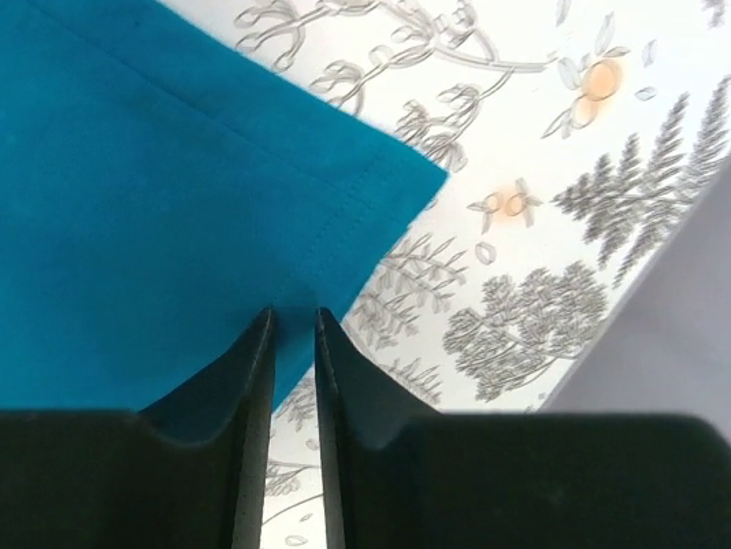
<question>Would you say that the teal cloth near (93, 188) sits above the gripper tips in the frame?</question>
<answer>yes</answer>
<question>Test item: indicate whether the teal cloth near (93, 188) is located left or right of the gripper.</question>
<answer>left</answer>
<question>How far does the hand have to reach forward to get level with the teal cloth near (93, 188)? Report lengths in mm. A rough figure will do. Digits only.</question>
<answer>9</answer>
